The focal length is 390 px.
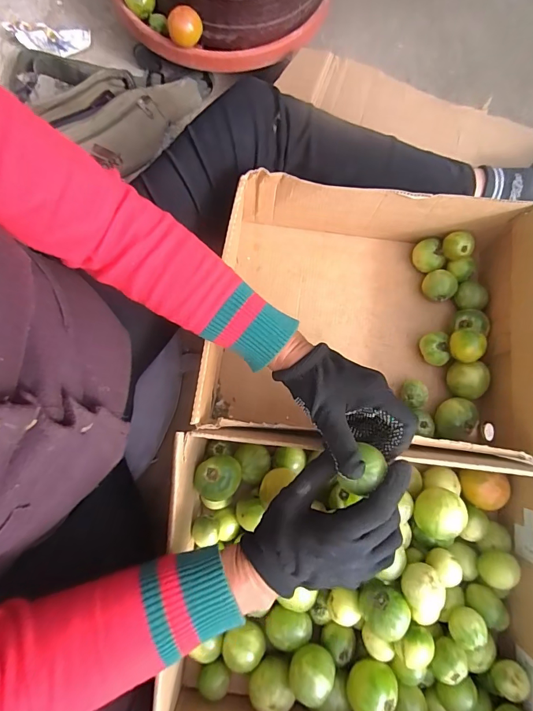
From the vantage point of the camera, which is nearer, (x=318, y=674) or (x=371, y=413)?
(x=371, y=413)

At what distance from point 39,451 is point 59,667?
5.91 inches

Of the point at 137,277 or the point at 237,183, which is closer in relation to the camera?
the point at 137,277

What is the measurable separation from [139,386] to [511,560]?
435 mm

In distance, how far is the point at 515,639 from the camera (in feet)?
1.35

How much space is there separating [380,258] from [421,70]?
43.1 centimetres

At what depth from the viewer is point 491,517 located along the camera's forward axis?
1.437ft

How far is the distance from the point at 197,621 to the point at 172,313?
245mm

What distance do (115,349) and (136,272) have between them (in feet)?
0.30

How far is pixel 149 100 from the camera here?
59.5cm

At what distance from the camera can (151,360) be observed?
0.49 m

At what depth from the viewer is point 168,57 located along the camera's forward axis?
578mm

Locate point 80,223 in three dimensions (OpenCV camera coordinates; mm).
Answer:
(-138, -98, 288)

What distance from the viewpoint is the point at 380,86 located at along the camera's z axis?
571mm

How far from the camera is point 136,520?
470 millimetres

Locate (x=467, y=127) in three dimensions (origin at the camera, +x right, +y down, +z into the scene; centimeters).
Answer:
(30.1, -34.1, 57.4)

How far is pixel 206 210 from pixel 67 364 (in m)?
0.23

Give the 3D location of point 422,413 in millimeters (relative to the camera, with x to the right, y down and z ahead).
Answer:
(182, 67, 463)

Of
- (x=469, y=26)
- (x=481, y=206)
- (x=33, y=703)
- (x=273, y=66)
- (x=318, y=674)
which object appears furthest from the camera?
(x=469, y=26)

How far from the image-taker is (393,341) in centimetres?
50.3

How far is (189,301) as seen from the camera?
340mm

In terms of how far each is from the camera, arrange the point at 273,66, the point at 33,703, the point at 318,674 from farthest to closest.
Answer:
1. the point at 273,66
2. the point at 318,674
3. the point at 33,703

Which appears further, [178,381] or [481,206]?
[178,381]
